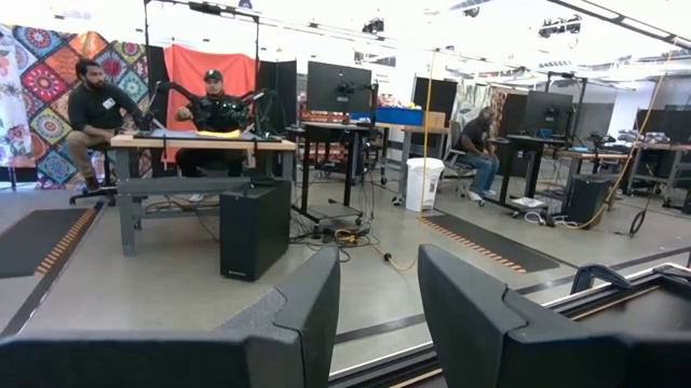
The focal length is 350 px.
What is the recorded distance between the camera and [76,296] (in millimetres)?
1742

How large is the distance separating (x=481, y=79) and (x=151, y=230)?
446.4cm

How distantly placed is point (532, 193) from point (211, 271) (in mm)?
3313

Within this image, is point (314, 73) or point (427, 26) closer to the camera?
point (314, 73)

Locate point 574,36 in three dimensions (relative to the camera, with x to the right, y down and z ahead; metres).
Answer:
(2.992, -2.134, 4.572)

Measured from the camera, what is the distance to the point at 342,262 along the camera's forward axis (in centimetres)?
239.0

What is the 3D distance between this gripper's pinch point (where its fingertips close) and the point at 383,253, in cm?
249.1

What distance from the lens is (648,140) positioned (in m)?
4.325

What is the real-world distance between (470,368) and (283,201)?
2.256 meters

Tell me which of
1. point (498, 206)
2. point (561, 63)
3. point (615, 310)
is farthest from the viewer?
point (561, 63)

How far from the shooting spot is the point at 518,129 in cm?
348.8

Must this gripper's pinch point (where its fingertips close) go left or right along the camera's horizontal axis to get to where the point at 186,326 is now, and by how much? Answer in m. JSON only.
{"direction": "left", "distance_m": 0.754}

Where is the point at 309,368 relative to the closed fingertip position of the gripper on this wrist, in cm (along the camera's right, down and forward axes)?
(-1.7, 1.3, -4.5)

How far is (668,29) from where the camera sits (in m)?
4.035

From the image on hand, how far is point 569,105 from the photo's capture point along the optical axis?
3.437 m

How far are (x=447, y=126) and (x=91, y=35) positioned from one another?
11.122ft

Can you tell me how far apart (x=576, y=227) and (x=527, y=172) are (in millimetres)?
724

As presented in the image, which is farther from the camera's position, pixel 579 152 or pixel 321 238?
pixel 579 152

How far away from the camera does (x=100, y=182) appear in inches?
129.09

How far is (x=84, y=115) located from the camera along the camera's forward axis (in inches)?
110.92

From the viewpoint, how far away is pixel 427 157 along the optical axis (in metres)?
3.617

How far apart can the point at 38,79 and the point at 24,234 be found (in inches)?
59.48

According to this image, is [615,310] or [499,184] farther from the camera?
[499,184]

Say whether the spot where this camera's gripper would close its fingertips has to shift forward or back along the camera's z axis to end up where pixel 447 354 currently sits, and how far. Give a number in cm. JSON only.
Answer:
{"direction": "back", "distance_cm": 2.8}

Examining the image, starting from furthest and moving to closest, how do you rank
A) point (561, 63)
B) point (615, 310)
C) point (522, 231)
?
1. point (561, 63)
2. point (522, 231)
3. point (615, 310)

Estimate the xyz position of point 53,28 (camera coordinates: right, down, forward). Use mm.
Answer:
(-2552, -1462, 2997)

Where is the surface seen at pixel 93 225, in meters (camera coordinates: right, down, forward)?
(-1.952, 0.219, 2.650)
